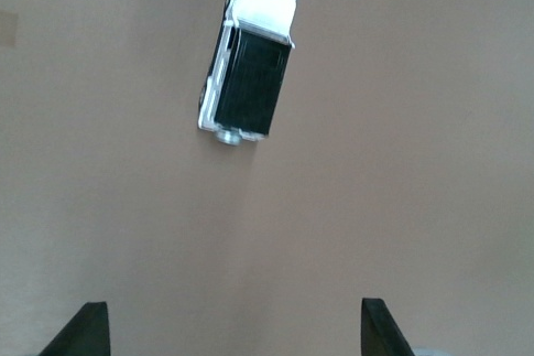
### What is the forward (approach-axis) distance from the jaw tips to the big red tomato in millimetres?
Not in the image

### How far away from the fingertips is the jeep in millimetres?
196

